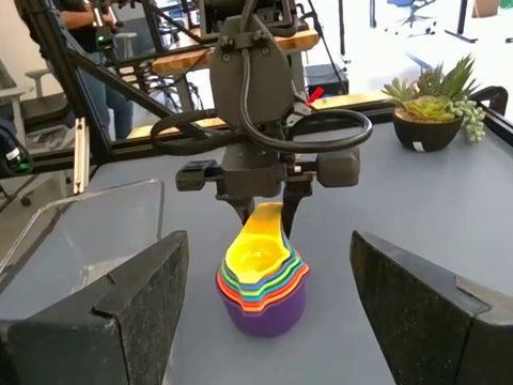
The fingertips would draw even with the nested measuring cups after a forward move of 0.15 m.
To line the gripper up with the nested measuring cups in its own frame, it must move 0.12 m down.
